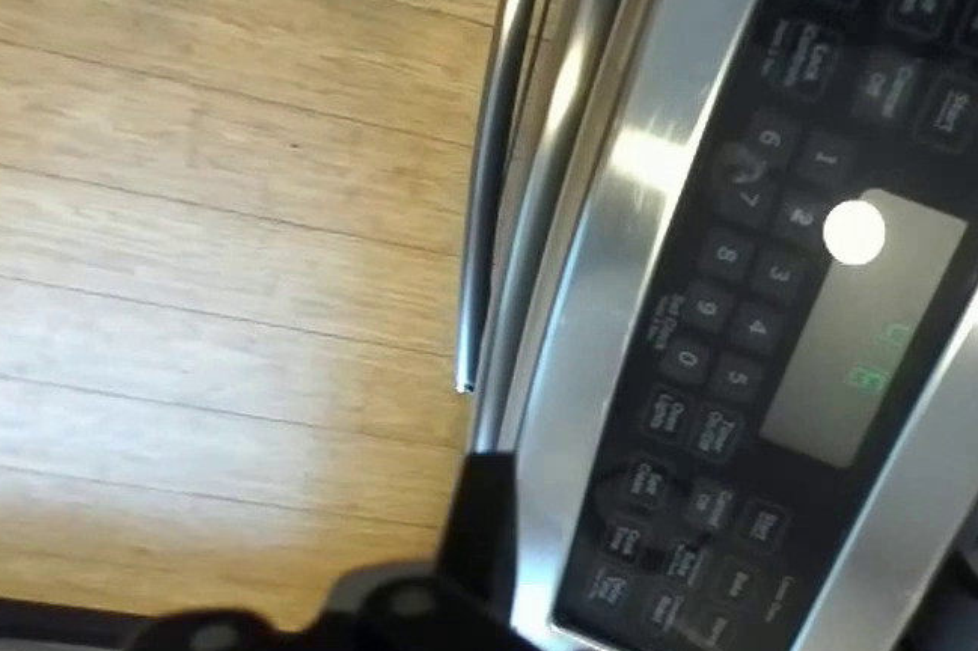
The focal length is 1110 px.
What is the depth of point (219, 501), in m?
1.490
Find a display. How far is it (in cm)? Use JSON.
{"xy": [876, 293], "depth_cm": 33.3}
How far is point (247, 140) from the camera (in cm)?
121.6
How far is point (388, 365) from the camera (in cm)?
139.2
